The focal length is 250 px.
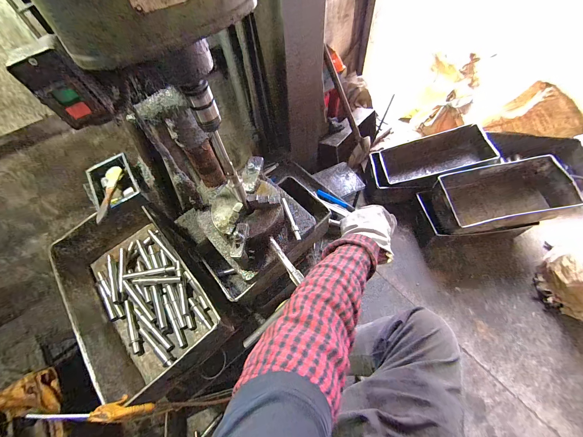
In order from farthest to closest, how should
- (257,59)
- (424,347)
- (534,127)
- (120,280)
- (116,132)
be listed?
(534,127) → (257,59) → (116,132) → (120,280) → (424,347)

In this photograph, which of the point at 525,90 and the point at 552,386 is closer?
the point at 552,386

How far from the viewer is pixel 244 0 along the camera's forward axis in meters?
0.280

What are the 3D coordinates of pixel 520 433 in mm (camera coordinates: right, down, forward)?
(1006, 945, 1090)

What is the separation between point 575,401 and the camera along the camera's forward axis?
115.1 centimetres

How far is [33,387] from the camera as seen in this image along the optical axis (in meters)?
0.856

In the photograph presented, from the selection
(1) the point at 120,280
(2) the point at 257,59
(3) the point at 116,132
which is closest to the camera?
(1) the point at 120,280

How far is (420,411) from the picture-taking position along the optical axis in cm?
47.0

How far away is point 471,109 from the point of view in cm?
217.2

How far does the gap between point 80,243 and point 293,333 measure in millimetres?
983

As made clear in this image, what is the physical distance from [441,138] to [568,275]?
1.082 meters

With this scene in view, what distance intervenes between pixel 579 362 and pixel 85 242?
7.552 feet

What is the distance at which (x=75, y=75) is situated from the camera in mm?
308

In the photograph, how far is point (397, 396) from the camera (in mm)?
510

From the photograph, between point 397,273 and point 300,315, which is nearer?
point 300,315

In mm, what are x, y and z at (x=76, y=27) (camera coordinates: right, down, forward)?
(-190, -168, 218)

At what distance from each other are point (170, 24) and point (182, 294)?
77.6 centimetres

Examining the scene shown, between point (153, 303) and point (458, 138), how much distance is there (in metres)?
2.070

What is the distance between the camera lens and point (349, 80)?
1.800 metres

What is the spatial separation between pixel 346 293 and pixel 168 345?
69.7 centimetres

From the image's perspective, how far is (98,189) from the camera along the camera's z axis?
2.075ft

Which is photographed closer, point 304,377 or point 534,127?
point 304,377

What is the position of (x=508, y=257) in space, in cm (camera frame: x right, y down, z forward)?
(129.3, 23.5, 147.9)
